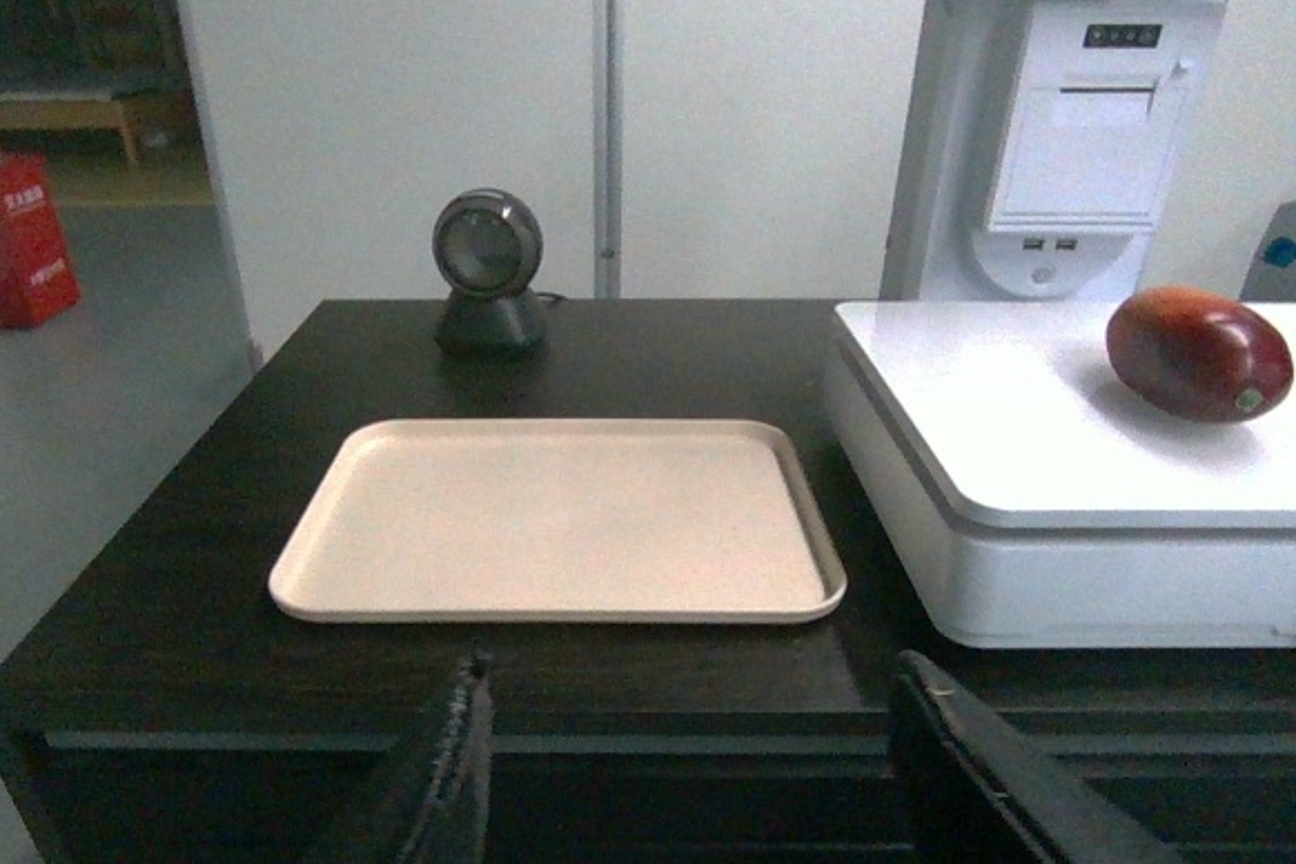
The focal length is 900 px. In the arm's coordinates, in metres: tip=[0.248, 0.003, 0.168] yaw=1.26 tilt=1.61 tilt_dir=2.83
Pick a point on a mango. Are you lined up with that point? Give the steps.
Mango: pixel (1201, 352)
Spot straight below the gripper: below the picture
Error right in the picture ≈ 0.272 m
Error up in the picture ≈ 0.324 m
Picture right, in the arm's axes = (cos(yaw), sin(yaw)) = (cos(1.26), sin(1.26)) = (0.306, 0.952)
Picture up, in the arm's axes = (-sin(yaw), cos(yaw)) = (-0.952, 0.306)
Move = error right × picture right + error up × picture up = 0.272 × (0.306, 0.952) + 0.324 × (-0.952, 0.306) = (-0.225, 0.358) m
New position = tip + move = (0.248, 0.003) + (-0.225, 0.358) = (0.023, 0.361) m
Length of the move = √((-0.225)² + 0.358²) = 0.423 m
Lined up (within 0.02 m)? 0.423 ≥ 0.02, so no
